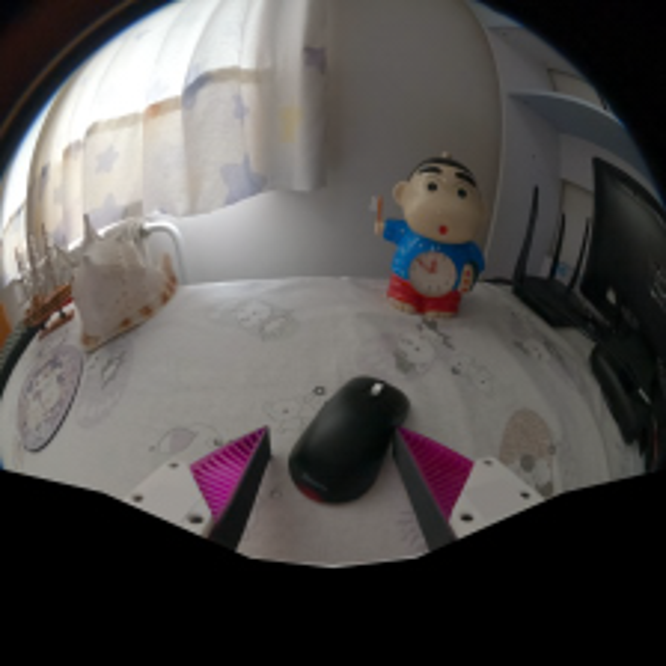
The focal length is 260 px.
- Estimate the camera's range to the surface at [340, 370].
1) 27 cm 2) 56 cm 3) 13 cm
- 1)
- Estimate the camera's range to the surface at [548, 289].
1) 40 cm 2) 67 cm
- 1)
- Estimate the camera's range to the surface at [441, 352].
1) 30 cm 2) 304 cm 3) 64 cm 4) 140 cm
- 1)
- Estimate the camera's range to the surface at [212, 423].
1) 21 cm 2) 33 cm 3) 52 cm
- 1)
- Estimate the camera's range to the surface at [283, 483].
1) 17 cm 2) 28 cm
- 1)
